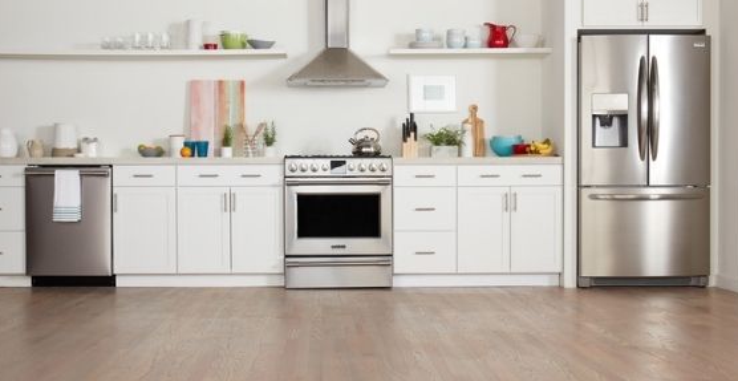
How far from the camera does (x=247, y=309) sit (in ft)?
16.1

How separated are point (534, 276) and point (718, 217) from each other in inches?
53.1

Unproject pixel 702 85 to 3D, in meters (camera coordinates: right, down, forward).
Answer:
(2.31, -0.73, 5.77)

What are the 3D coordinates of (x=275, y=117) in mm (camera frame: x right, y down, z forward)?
(-733, -572, 6508)

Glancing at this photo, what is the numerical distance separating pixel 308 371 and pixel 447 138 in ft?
11.0

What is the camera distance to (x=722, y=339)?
3902 mm

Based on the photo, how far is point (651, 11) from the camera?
19.2 feet

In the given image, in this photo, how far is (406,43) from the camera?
6538 mm

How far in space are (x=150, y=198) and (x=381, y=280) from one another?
1751 millimetres

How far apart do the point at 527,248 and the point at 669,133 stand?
1.26m

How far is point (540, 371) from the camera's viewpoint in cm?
325

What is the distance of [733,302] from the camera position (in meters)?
5.15

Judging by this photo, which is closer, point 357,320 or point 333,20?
point 357,320

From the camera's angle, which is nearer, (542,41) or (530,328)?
(530,328)

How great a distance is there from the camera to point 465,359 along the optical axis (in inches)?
137

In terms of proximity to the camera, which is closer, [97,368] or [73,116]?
[97,368]

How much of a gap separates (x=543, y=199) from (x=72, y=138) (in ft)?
11.6

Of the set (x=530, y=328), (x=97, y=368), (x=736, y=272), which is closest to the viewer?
(x=97, y=368)

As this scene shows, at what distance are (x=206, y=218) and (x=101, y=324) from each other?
1671 millimetres

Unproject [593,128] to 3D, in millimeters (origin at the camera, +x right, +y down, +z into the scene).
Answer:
(1577, -437, 5829)

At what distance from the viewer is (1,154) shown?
20.1 feet

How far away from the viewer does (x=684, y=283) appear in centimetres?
588

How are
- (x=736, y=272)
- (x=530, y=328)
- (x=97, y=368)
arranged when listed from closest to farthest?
(x=97, y=368), (x=530, y=328), (x=736, y=272)
